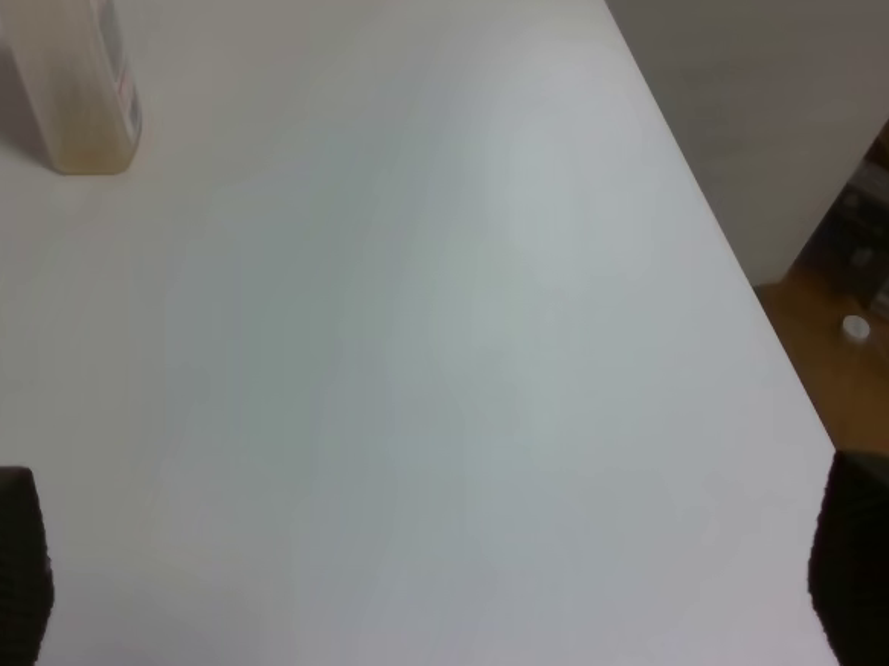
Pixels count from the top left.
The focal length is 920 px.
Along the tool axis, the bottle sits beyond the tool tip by 34.1 centimetres.
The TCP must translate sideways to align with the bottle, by 15.8 centimetres to the left.
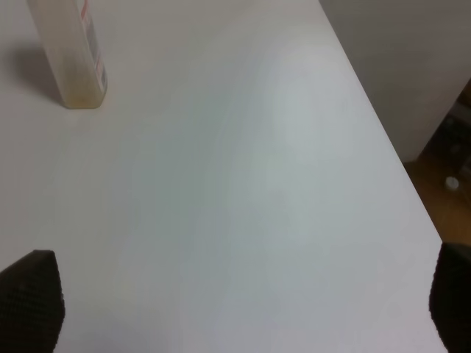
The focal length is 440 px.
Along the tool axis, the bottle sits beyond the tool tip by 33.9 centimetres.
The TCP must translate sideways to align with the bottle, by 15.7 centimetres to the left.
